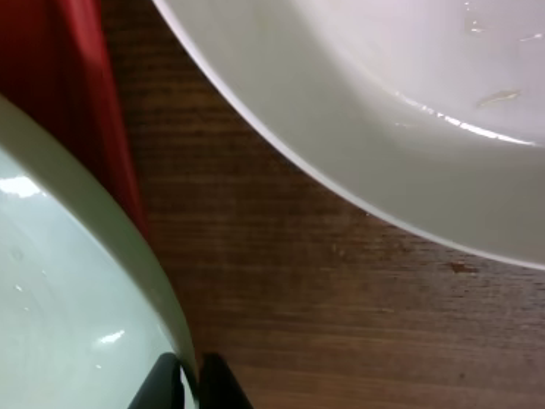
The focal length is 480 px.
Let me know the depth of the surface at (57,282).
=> Close to 108 mm.
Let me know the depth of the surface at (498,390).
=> Close to 160 mm.
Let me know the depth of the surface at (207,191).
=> Close to 115 mm.
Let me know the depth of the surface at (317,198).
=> Close to 116 mm.
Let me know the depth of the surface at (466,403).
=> Close to 165 mm.
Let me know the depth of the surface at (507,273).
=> Close to 130 mm.
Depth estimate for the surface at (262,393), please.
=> 166 mm, roughly.
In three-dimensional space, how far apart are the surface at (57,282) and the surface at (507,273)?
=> Estimated: 111 mm.
